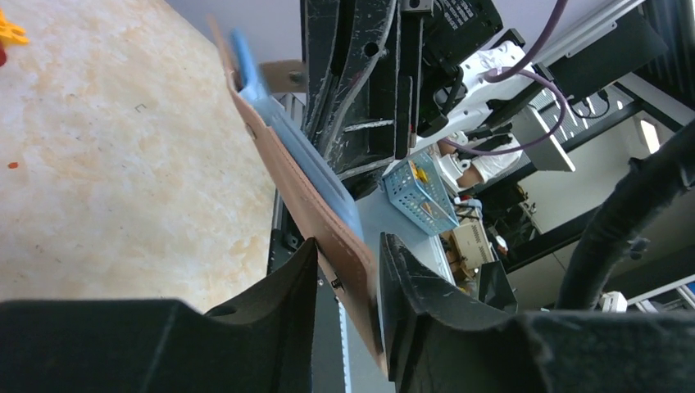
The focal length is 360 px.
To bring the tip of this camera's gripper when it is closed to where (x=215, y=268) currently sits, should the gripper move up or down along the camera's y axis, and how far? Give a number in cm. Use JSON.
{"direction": "down", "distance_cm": 5.4}

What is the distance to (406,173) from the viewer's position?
865mm

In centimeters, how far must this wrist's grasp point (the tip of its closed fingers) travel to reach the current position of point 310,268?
4.0

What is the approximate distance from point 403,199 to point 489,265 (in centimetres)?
239.5

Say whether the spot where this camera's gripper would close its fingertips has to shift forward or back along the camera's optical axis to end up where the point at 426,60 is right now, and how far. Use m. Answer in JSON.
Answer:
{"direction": "forward", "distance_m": 0.128}

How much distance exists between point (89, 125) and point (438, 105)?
327mm

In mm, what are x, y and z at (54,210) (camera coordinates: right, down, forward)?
(-226, 10, 265)

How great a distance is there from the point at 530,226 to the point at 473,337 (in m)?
6.024

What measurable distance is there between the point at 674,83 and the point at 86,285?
18.086ft

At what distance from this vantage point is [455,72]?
29.4 centimetres

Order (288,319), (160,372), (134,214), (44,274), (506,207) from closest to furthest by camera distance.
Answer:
(160,372) → (288,319) → (44,274) → (134,214) → (506,207)

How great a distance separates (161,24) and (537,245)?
4598 millimetres

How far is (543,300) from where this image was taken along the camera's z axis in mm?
4150

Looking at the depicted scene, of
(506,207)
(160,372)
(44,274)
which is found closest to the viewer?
(160,372)

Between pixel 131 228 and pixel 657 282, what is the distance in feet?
14.426

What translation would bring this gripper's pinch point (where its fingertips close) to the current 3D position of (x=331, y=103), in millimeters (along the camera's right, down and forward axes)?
(-10, -64, 20)

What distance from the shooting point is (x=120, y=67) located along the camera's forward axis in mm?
401

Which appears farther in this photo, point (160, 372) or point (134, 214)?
point (134, 214)

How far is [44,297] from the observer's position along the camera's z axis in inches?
9.11

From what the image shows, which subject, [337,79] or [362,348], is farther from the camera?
[362,348]

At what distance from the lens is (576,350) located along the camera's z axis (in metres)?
0.032

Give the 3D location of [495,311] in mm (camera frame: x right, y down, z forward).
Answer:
(32, 26, 79)

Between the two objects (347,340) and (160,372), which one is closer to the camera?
(160,372)

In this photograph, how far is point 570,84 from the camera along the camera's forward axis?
843mm

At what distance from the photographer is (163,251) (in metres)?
0.320

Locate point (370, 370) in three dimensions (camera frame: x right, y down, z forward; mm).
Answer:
(21, 224, 454)

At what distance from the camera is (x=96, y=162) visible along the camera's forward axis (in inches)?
12.37
